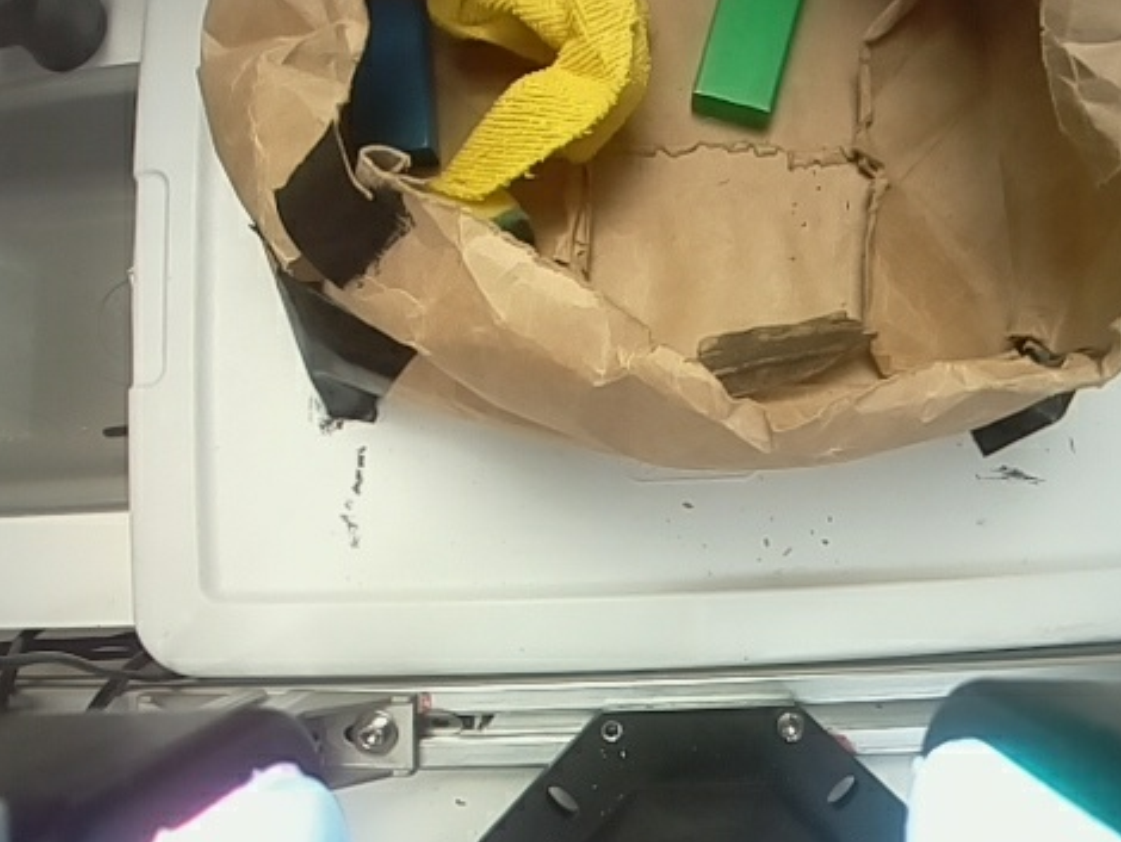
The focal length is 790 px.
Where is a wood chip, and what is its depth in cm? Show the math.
Pixel: (785, 356)
Edges: (780, 324), (792, 385)
Span in the image = sqrt((792 - 780)**2 + (385 - 324)**2) = 62 px
Real span ~ 2.3 cm
Distance from the camera = focal length * real span / span in the image = 790 * 2.3 / 62 = 29.3 cm
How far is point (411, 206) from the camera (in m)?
0.189
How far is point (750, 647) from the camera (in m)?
0.290
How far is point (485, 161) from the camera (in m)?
0.261
